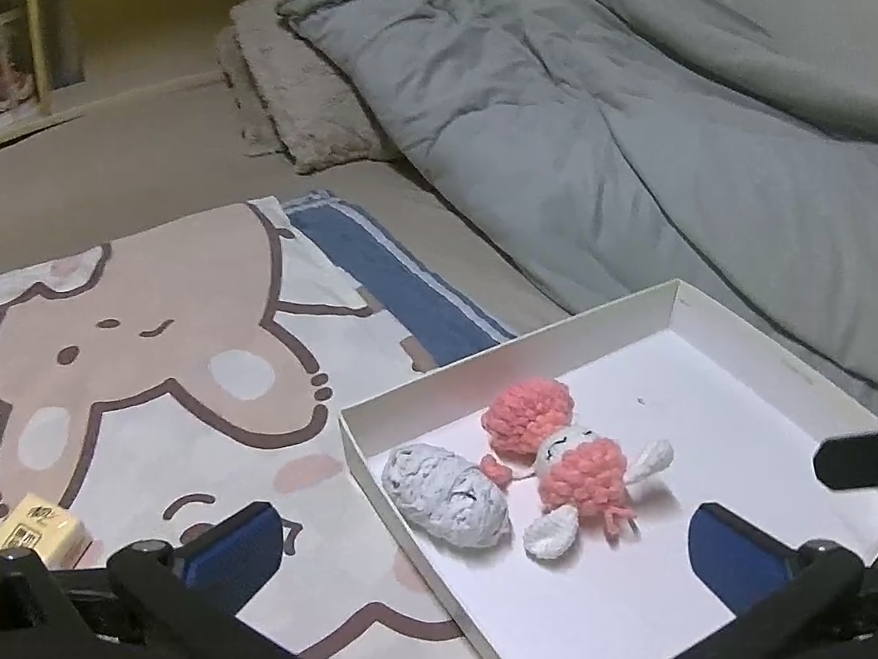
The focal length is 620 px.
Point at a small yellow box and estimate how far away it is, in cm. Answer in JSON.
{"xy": [37, 531], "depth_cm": 29.4}
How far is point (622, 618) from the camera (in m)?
0.324
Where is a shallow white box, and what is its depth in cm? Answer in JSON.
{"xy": [736, 423], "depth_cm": 45.0}
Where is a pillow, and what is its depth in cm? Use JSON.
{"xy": [298, 93], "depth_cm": 78.2}
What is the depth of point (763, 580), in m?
0.103
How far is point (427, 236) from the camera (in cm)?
67.2
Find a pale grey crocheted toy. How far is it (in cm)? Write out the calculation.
Position in the image: (446, 494)
Endpoints: (382, 466), (510, 527)
Apparent size = sqrt((510 - 382)^2 + (527 - 466)^2) = 142 px
Physical size: about 8.3 cm
Distance from the camera = focal length * physical size / apparent size = 620 * 8.3 / 142 = 36.2 cm
